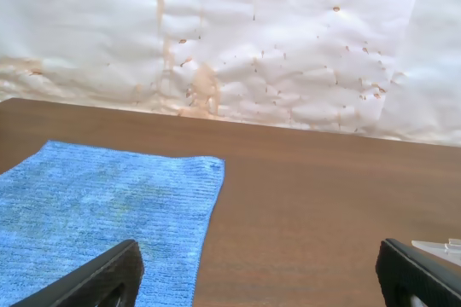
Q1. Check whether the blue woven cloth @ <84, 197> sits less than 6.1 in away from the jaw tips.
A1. no

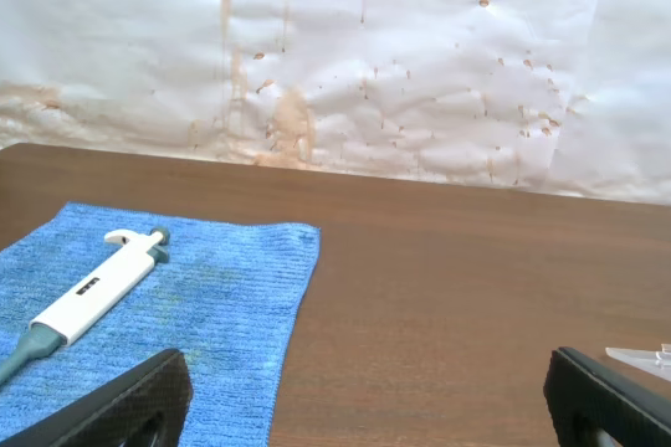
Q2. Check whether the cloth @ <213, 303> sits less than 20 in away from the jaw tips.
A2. yes

